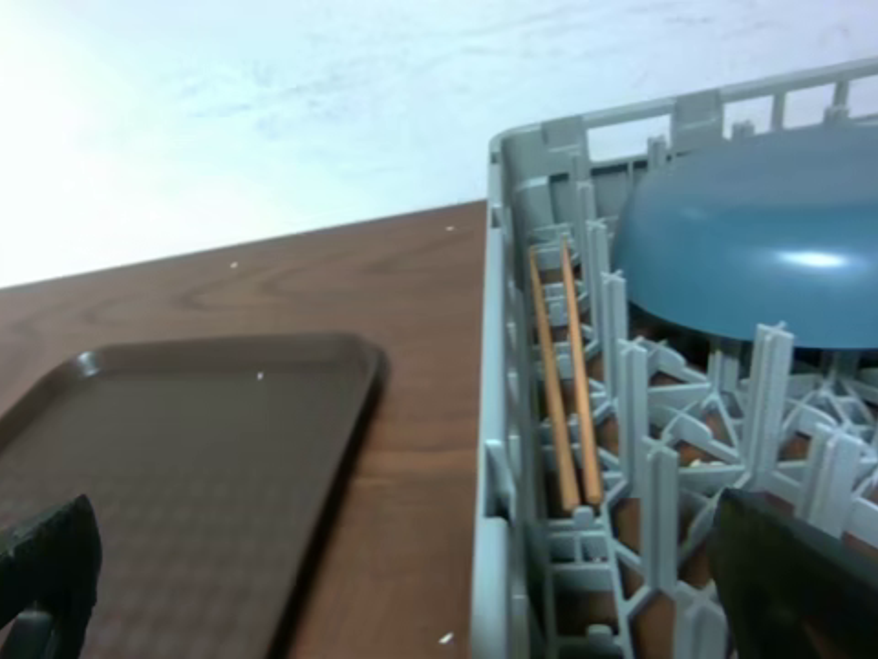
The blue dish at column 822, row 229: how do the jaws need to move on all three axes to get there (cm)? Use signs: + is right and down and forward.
+16.9, -0.7, +16.6

